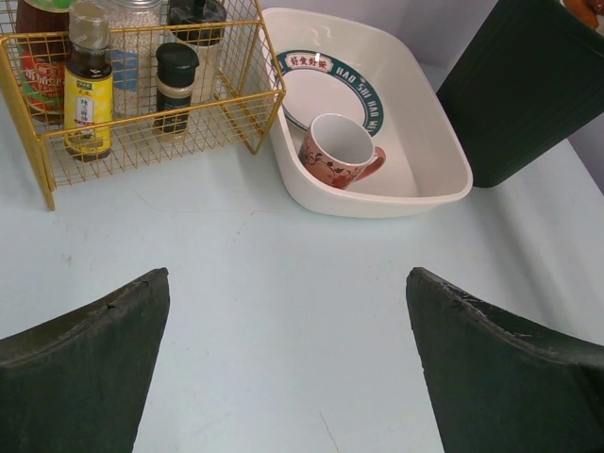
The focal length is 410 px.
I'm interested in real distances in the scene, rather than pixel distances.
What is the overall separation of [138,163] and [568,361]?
1.588 ft

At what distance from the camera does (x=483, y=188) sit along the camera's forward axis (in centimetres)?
68.9

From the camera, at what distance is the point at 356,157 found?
0.489m

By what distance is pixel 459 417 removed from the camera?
0.104 metres

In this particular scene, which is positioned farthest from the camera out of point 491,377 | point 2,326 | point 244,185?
point 244,185

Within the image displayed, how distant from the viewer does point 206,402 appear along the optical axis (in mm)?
372

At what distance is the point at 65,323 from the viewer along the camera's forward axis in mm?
93

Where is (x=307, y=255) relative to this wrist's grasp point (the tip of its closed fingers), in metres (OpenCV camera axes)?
(0.011, 0.016, 0.346)

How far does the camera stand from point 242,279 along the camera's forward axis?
44.8cm

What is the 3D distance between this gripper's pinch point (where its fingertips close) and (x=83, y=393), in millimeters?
77

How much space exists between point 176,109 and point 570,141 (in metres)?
0.891

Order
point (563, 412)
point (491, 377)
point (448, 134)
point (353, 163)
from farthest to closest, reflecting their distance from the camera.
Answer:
point (448, 134) > point (353, 163) > point (491, 377) > point (563, 412)

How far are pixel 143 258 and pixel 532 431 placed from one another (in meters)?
0.405

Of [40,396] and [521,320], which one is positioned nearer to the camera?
[40,396]

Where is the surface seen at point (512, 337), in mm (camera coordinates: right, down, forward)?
(44, 23, 84)

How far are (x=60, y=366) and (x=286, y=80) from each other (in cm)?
61.4

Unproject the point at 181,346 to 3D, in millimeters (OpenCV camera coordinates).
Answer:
(-117, 116, 389)

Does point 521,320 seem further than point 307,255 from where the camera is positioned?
No

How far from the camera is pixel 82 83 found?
1.131ft

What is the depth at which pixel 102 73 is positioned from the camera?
35.0 cm

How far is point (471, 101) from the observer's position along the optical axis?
1.961 feet

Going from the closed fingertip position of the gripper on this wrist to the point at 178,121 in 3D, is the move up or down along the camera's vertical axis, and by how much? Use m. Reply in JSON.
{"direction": "up", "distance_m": 0.136}

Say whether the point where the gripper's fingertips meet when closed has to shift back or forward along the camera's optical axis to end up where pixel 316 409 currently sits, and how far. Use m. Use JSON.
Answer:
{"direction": "forward", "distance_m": 0.255}

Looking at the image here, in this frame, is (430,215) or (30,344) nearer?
(30,344)

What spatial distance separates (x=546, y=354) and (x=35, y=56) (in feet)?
1.443

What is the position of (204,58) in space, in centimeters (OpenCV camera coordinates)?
(-11.2, -19.1, 45.9)

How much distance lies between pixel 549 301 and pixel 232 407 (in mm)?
490
